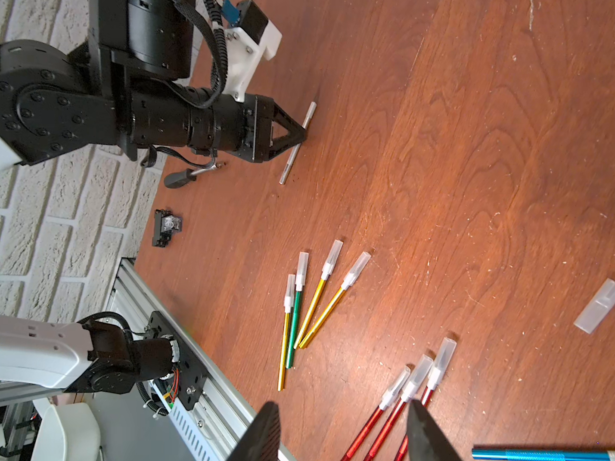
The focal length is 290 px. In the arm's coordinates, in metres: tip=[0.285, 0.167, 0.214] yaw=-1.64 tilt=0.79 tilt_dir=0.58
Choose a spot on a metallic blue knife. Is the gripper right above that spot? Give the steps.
Metallic blue knife: pixel (548, 456)
Spot straight below the gripper: (345, 418)
Error right in the picture: about 0.059 m
Error up in the picture: about -0.075 m
Picture right, in the arm's axes = (cos(yaw), sin(yaw)) = (cos(-1.64), sin(-1.64)) = (-0.069, -0.998)
Picture up, in the arm's axes = (-sin(yaw), cos(yaw)) = (0.998, -0.069)
Move = error right * picture right + error up * picture up = 0.059 * (-0.069, -0.998) + (-0.075) * (0.998, -0.069) = (-0.079, -0.054) m
Goal = tip + move = (0.285, 0.167) + (-0.079, -0.054) = (0.206, 0.113) m
Length of the move = sqrt((-0.079)^2 + (-0.054)^2) = 0.096 m
Lined up (within 0.02 m)? 0.096 >= 0.02, so no
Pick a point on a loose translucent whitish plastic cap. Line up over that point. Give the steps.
Loose translucent whitish plastic cap: pixel (600, 307)
Spot straight below the gripper: (345, 418)
Error right in the picture: about 0.099 m
Error up in the picture: about 0.032 m
Picture right, in the arm's axes = (cos(yaw), sin(yaw)) = (cos(-1.64), sin(-1.64)) = (-0.069, -0.998)
Picture up, in the arm's axes = (-sin(yaw), cos(yaw)) = (0.998, -0.069)
Move = error right * picture right + error up * picture up = 0.099 * (-0.069, -0.998) + 0.032 * (0.998, -0.069) = (0.025, -0.101) m
Goal = tip + move = (0.285, 0.167) + (0.025, -0.101) = (0.310, 0.066) m
Length of the move = sqrt(0.025^2 + (-0.101)^2) = 0.104 m
Lined up to begin with (within 0.02 m)? 0.104 >= 0.02, so no
